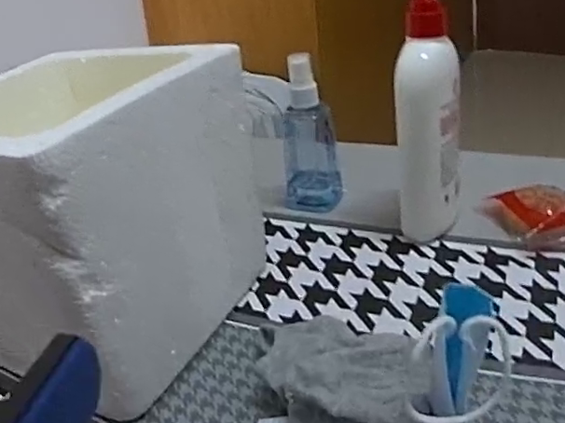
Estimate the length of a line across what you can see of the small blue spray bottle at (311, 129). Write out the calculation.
Actual span ≈ 13.0 cm
Edge pixels: (308, 54), (315, 212)
Span in the image = √((315 − 308)² + (212 − 54)²) = 158 px
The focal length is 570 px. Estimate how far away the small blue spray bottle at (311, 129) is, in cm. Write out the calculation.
Depth = focal length × actual span ÷ span in the image = 570 × 13.0 ÷ 158 = 46.9 cm
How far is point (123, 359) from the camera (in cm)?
26.1
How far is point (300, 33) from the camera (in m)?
1.520
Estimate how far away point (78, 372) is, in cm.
9.7
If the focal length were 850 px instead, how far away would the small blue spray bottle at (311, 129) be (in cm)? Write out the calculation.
Depth = focal length × actual span ÷ span in the image = 850 × 13.0 ÷ 158 = 69.9 cm
